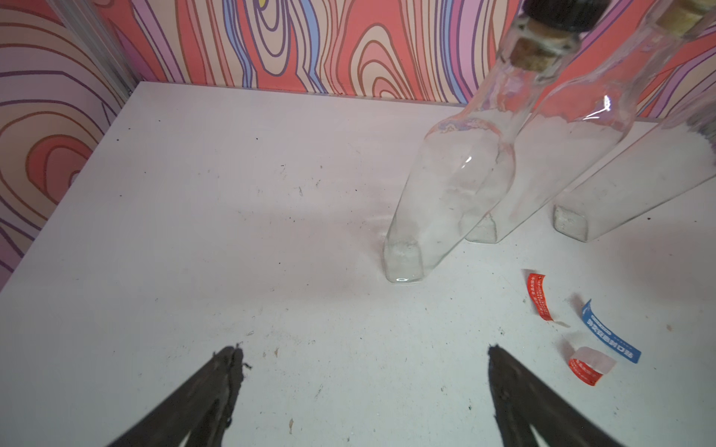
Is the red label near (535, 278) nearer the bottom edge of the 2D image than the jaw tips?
No.
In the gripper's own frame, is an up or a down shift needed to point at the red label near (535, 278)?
For pointing at the red label near (535, 278), the required vertical shift in the gripper's frame is down.
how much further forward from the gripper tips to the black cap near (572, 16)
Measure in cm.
The axial distance from the jaws to the black cap near (572, 16) is 6.0 cm.
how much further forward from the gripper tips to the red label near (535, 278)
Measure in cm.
The axial distance from the jaws to the red label near (535, 278) is 19.9 cm.
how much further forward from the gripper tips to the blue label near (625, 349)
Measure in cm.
The axial distance from the jaws to the blue label near (625, 349) is 13.6 cm.
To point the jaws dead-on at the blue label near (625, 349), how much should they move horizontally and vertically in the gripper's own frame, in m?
The sideways and vertical offset from the gripper's axis to the blue label near (625, 349) is 0.314 m right and 0.175 m down.
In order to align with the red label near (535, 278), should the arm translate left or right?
The red label near (535, 278) is positioned to the gripper's right.
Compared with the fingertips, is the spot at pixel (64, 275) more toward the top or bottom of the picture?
The spot at pixel (64, 275) is nearer the top of the picture than the fingertips.
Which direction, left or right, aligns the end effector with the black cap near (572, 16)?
Relative to the gripper, the black cap near (572, 16) is on the right.
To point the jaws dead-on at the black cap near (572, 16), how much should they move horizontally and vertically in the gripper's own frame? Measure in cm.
To line the gripper up with the black cap near (572, 16) in its own frame, it should move 8.4 cm right and 11.1 cm up.
